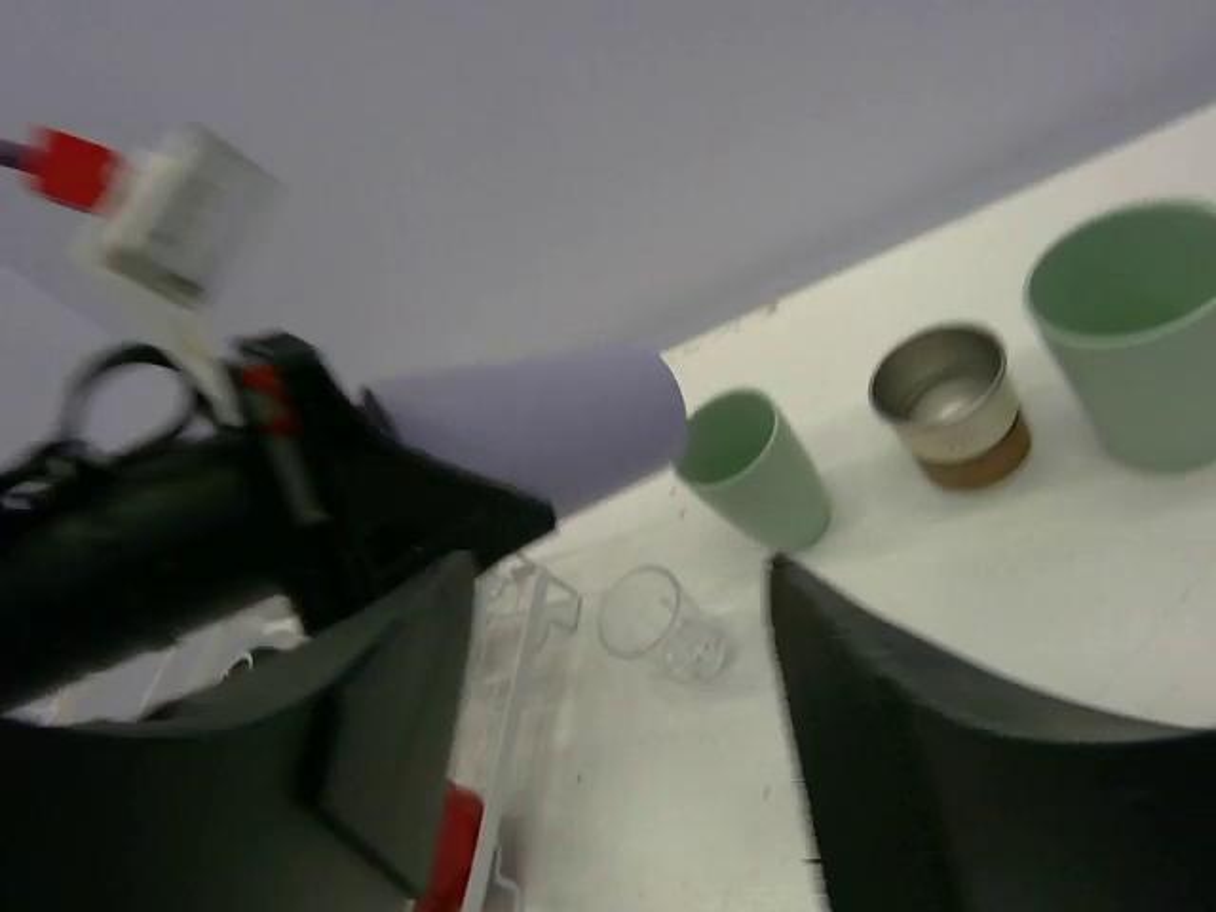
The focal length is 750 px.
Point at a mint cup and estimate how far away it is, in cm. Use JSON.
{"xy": [1121, 295], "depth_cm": 37.5}
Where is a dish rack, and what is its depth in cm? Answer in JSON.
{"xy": [538, 599], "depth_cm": 58.6}
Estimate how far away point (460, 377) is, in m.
0.294
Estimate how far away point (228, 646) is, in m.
0.846
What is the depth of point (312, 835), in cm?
7.5
